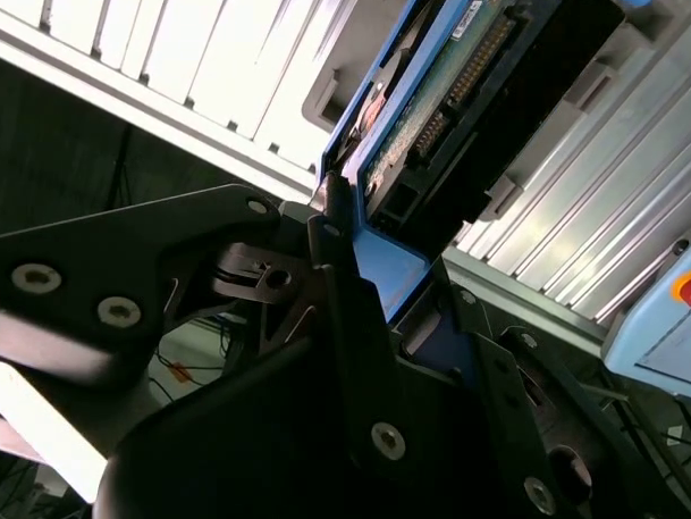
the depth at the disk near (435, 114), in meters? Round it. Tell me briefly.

Relative to the camera, the disk near (435, 114) sits at a depth of 0.12 m.

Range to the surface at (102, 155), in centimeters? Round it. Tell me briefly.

Relative to the camera, the surface at (102, 155) sits at a depth of 122 cm.

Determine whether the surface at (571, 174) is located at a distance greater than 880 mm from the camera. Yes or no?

no

